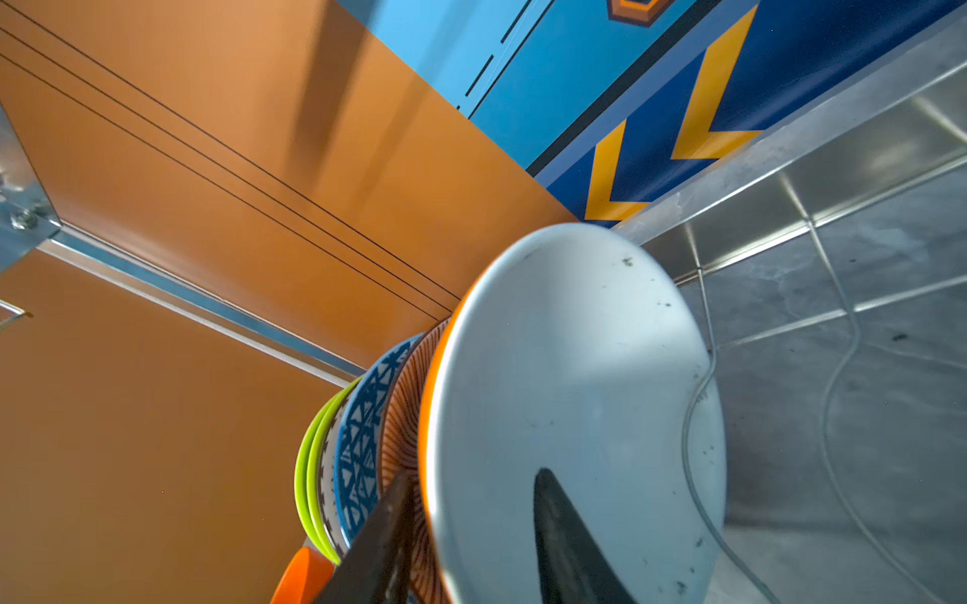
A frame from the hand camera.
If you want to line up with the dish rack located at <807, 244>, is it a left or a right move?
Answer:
The dish rack located at <807, 244>? right.
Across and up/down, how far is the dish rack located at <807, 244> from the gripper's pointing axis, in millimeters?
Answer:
You'd move 157 millimeters to the right and 36 millimeters up.
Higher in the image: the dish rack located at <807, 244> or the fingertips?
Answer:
The dish rack located at <807, 244> is higher in the image.
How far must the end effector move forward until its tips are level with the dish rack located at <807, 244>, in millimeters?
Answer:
Looks like 92 millimeters.
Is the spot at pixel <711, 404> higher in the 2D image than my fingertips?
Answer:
Yes.
